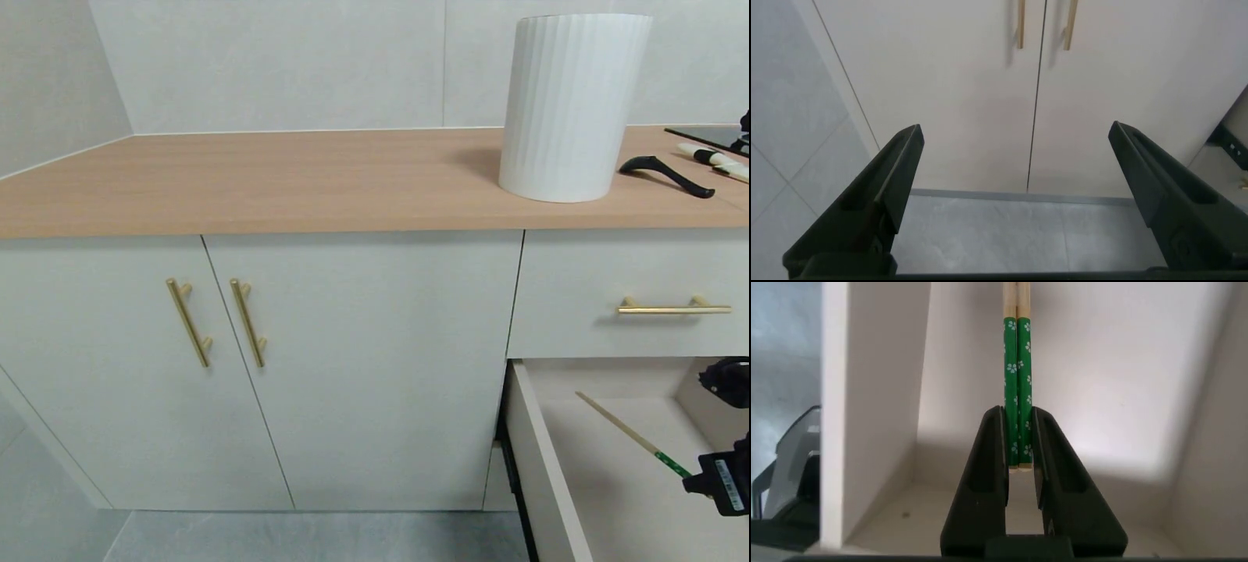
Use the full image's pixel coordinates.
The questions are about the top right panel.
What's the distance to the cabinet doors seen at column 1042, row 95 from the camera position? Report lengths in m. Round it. 0.50 metres
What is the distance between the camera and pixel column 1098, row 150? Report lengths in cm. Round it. 59 centimetres
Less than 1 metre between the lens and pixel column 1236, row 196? yep
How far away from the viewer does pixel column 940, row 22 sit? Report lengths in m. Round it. 0.42 metres
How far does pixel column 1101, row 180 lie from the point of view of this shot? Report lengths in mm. 661 millimetres
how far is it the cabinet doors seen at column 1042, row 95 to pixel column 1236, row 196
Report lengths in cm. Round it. 62 centimetres
